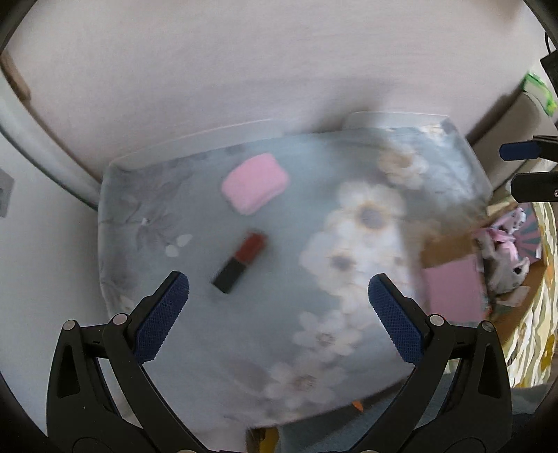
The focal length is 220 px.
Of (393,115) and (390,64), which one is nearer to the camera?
(390,64)

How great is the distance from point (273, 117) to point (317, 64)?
100 mm

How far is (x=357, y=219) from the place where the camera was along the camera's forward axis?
285mm

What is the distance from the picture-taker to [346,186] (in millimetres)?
297

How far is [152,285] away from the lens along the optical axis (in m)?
0.24

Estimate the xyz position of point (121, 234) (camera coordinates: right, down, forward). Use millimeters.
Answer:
(-232, 8, 255)

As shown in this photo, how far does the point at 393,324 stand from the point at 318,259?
7.59 inches

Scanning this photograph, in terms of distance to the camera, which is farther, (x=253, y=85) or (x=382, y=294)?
(x=253, y=85)

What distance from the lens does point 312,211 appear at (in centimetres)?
28.8

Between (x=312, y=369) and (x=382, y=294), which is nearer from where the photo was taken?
(x=382, y=294)

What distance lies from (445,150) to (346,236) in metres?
0.33

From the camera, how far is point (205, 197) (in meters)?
0.28

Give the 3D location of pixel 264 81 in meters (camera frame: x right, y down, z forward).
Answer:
(-0.016, -0.176, 0.211)

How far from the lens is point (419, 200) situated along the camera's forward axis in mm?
295

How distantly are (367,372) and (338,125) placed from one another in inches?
14.50

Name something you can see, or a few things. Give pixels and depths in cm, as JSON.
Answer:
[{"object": "desk", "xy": [453, 167], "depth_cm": 32.2}, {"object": "red-and-black lipstick tube", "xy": [241, 262], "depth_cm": 24.3}, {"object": "blue flower-printed table", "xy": [366, 226], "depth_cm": 28.2}]

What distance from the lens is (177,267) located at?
0.25m

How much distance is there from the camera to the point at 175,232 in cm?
26.7
